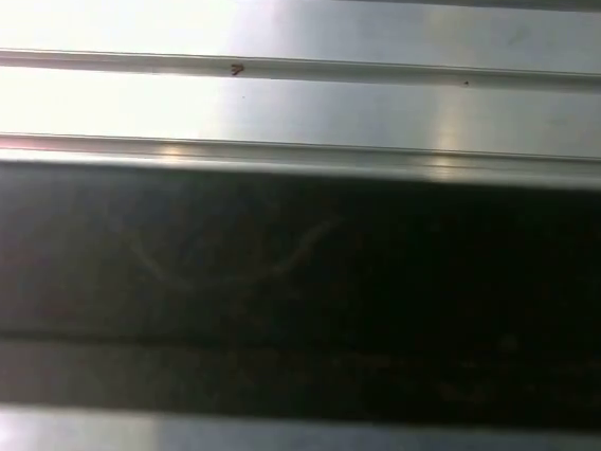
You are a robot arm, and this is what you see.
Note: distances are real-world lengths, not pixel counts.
Input: How far is the spot at (44, 67) away from the spot at (313, 41)? No need to be exact.
Output: About 13 cm.
Input: what is distance of the spot at (516, 152) to the camera
No need to be exact.
Output: The camera is 20 cm from the spot at (516, 152).
Input: i need the depth for the spot at (31, 42)
No need to be exact.
Output: The camera is 20 cm from the spot at (31, 42).
Input: Let me know the depth of the spot at (44, 67). No need to be exact.
Output: I'd estimate 20 cm.
